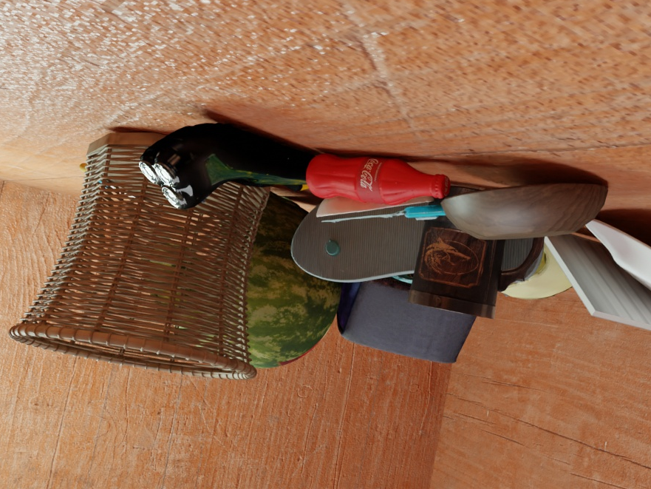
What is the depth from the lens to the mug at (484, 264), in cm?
61.7
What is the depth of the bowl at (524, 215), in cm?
48.5
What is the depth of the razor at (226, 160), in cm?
52.8
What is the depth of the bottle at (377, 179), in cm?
52.4
